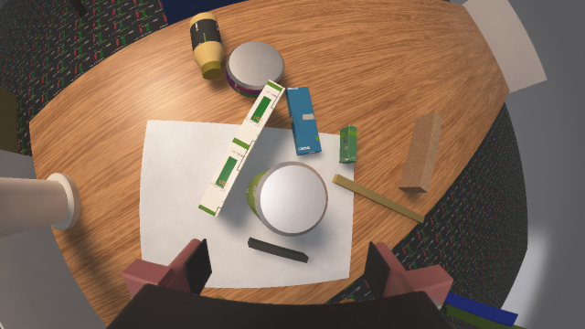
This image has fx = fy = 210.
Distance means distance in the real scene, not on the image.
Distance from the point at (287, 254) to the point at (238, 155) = 15 centimeters
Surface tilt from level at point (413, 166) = 90 degrees
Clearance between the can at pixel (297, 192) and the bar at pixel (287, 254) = 3 centimeters
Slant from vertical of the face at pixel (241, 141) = 90 degrees
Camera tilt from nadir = 17 degrees
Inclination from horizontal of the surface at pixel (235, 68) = 1 degree
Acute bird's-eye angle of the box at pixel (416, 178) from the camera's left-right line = 63 degrees
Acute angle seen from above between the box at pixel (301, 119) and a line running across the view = 79 degrees
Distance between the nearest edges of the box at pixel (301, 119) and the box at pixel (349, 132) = 4 centimeters
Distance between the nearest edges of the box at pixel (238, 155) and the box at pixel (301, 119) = 2 centimeters
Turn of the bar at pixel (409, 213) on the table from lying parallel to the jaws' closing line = 22 degrees
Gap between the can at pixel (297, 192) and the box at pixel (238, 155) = 2 centimeters
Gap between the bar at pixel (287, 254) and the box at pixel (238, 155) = 5 centimeters
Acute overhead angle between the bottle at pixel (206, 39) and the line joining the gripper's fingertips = 71 degrees
